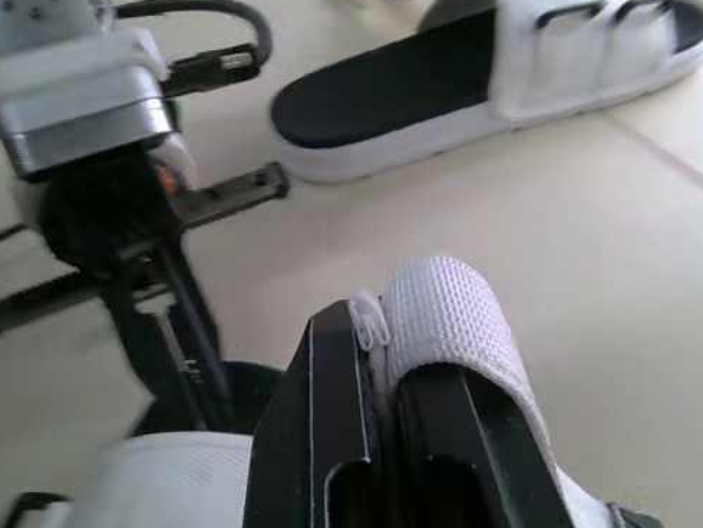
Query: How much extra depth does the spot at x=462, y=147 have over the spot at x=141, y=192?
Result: 11.8 cm
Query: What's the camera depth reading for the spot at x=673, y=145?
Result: 26.4 cm
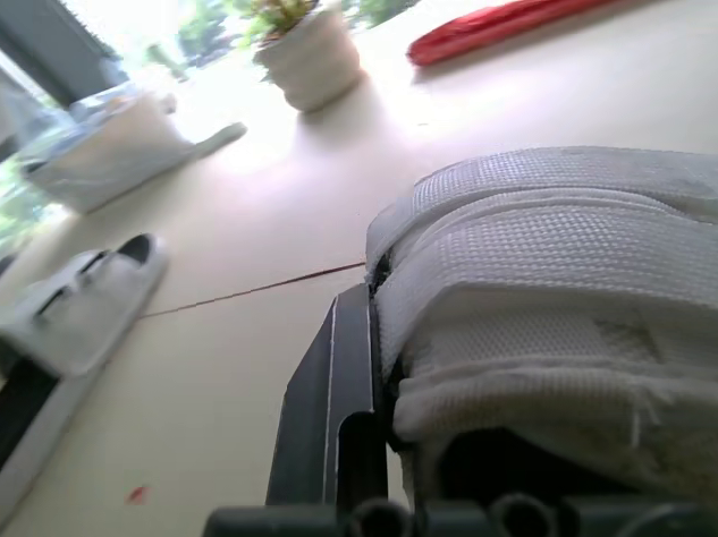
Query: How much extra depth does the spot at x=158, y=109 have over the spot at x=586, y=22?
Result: 24.1 cm
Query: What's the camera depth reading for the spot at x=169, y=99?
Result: 55.1 cm
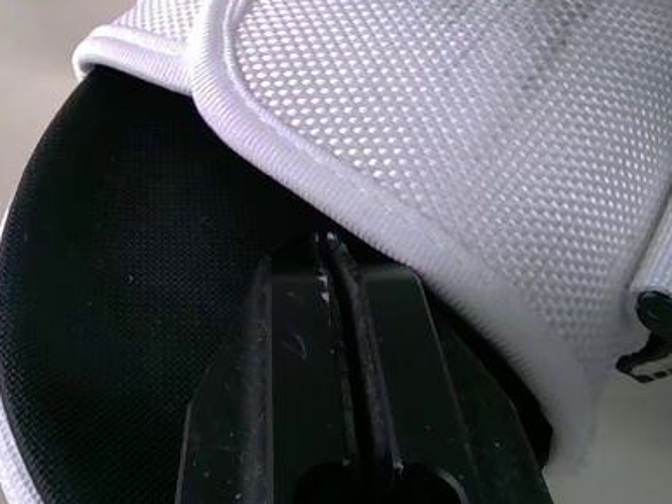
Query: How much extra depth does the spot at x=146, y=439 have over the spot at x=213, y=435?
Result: 2.1 cm
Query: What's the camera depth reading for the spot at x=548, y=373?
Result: 8.5 cm
